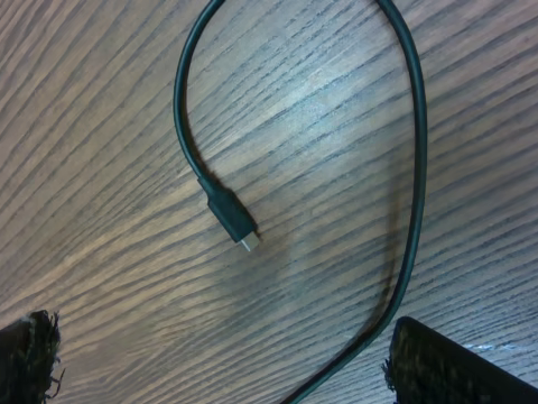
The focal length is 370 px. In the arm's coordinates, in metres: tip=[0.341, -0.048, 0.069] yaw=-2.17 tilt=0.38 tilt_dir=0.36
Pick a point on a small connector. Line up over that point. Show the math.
Small connector: pixel (235, 219)
Spot straight below the gripper: (283, 242)
Offset right in the picture ~ -0.023 m
Offset up in the picture ~ 0.010 m
Picture right, in the arm's axes = (cos(yaw), sin(yaw)) = (cos(-2.17), sin(-2.17)) = (-0.564, -0.826)
Picture up, in the arm's axes = (-sin(yaw), cos(yaw)) = (0.826, -0.564)
Move = offset right * picture right + offset up * picture up = -0.023 * (-0.564, -0.826) + 0.010 * (0.826, -0.564) = (0.021, 0.013) m
New position = tip + move = (0.341, -0.048) + (0.021, 0.013) = (0.362, -0.035) m
Distance to move = sqrt(0.021**2 + 0.013**2) = 0.025 m
Lined up before the move (within 0.02 m)? 0.025 >= 0.02, so no
